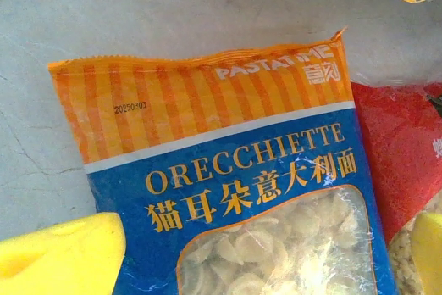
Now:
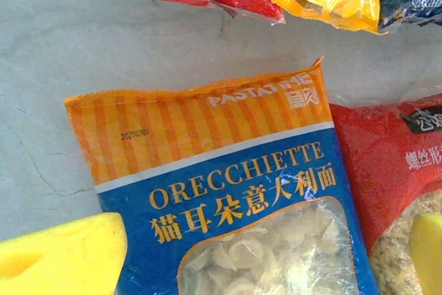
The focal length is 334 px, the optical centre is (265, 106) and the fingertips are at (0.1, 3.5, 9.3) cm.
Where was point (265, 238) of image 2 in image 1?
[276, 230]
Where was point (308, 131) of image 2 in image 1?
[328, 111]
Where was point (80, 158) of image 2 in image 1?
[67, 133]
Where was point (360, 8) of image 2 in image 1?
out of view
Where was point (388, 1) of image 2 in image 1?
out of view
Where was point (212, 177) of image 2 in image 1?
[218, 160]
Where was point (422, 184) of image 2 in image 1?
out of view
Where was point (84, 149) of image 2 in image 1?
[71, 123]
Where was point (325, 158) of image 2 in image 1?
[346, 142]
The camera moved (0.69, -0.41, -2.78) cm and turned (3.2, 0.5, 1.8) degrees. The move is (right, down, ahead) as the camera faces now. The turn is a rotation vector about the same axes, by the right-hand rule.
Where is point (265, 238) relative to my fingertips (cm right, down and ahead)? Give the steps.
Match in image 1: (276, 230)
Lens distortion: small
Corrected for the turn = (276, 230) rotated by (-3.2, -0.5, -1.8) degrees = (278, 251)
Parallax in x = 278 - 265 = 13 px
Pixels from centre = 278 - 265 = 13 px
Depth = (focal length * move right - pixels from centre * move ahead) / parallax = (334 * 0.69 - 13 * (-2.78)) / 13 = (230.46 - (-36.14)) / 13 = 266.6 / 13 = 20.5 cm
Right of the camera = (x - centre x) * depth / focal length = (265 - 265) * 20.5 / 334 = 0.0 cm
Down from the camera = (y - centre y) * depth / focal length = (238 - 106) * 20.5 / 334 = 8.1 cm
From the fingertips = (right, down, depth) - fingertips = (0.0, 8.1, 20.5) - (0.1, 3.5, 9.3) = (-0.1, 4.6, 11.2) cm
Between the fingers? no
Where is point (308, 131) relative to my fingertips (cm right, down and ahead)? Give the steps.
Match in image 1: (328, 111)
Lens distortion: small
Corrected for the turn = (328, 111) rotated by (-3.2, -0.5, -1.8) degrees = (326, 128)
Parallax in x = 326 - 308 = 18 px
Pixels from centre = 326 - 265 = 61 px
Depth = (focal length * move right - pixels from centre * move ahead) / parallax = (334 * 0.69 - 61 * (-2.78)) / 18 = (230.46 - (-169.58)) / 18 = 400.04 / 18 = 22.2 cm
Right of the camera = (x - centre x) * depth / focal length = (308 - 265) * 22.2 / 334 = 2.9 cm
Down from the camera = (y - centre y) * depth / focal length = (131 - 106) * 22.2 / 334 = 1.7 cm
From the fingertips = (right, down, depth) - fingertips = (2.9, 1.7, 22.2) - (0.1, 3.5, 9.3) = (2.8, -1.8, 12.9) cm
Between the fingers? no
